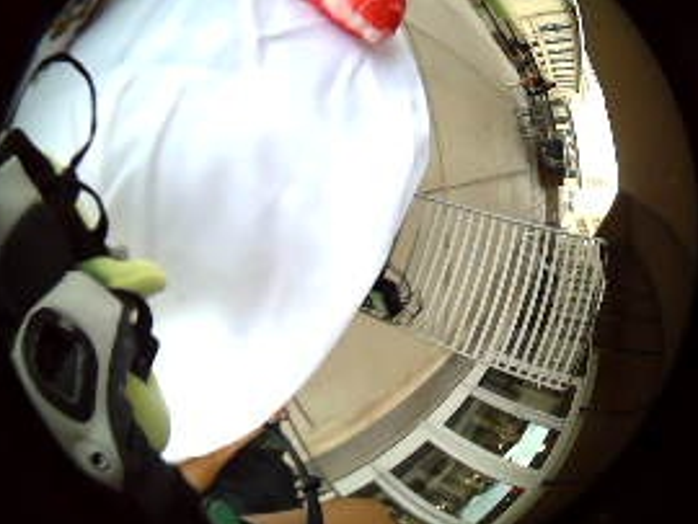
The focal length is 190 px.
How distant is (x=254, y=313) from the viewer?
10.6cm

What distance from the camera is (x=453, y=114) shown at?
148.6 centimetres

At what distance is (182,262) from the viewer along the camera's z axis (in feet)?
0.263

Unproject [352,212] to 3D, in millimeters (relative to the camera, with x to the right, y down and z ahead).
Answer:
(3, -35, 136)

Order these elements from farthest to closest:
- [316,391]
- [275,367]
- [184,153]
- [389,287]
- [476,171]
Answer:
[476,171] > [316,391] > [389,287] > [275,367] > [184,153]

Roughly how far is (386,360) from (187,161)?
135.3 cm

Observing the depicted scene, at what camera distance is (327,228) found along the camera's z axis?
0.413ft

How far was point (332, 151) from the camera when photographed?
0.123 meters

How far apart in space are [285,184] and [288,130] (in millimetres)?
38

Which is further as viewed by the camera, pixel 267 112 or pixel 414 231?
pixel 414 231

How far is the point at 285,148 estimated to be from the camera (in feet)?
0.347

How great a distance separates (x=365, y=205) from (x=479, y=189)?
235.9 cm

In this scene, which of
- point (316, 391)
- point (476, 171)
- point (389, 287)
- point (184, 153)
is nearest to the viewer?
point (184, 153)

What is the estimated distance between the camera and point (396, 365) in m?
1.177

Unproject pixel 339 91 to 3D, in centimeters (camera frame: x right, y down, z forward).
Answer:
(-0.5, -13.5, 12.1)

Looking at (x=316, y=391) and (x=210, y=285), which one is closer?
(x=210, y=285)

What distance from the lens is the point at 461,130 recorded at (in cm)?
157.5

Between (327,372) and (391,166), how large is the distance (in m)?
1.185

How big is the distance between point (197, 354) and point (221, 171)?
105mm

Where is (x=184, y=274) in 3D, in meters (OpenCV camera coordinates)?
(-0.085, 0.008, 0.081)

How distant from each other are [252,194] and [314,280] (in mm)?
65

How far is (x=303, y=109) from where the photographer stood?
109 mm
